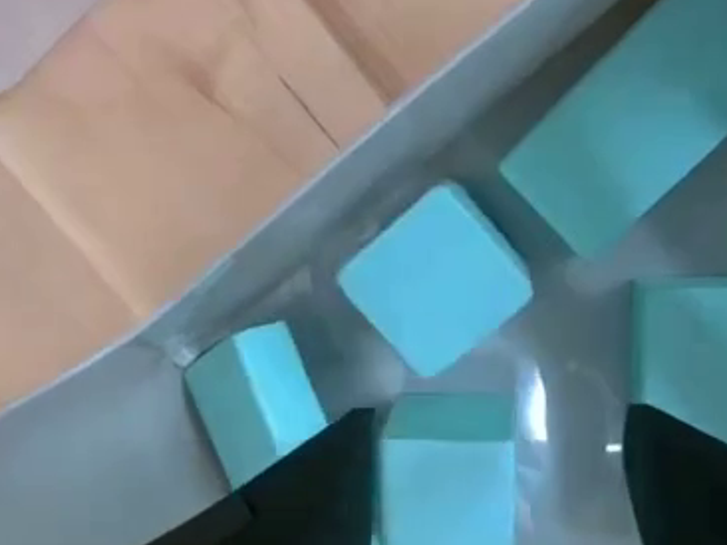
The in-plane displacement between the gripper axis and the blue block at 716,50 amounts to 4 cm right and 6 cm up.
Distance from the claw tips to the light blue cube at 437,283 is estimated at 4 cm.
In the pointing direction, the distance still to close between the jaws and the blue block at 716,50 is 4 cm.
